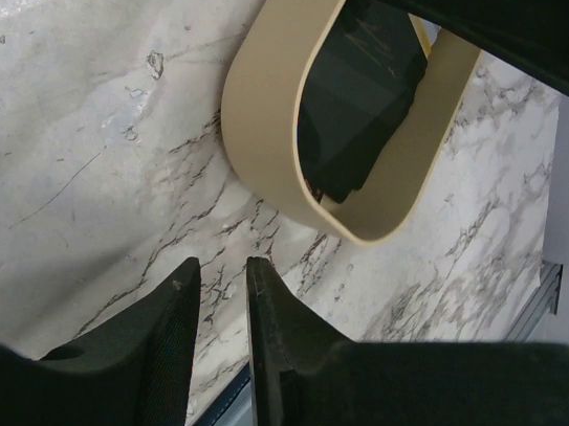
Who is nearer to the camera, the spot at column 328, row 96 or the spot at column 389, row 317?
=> spot at column 328, row 96
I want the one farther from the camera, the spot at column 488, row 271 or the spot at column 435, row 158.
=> spot at column 488, row 271
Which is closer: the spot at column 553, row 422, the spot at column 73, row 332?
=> spot at column 553, row 422
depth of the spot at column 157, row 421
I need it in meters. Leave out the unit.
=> 0.070
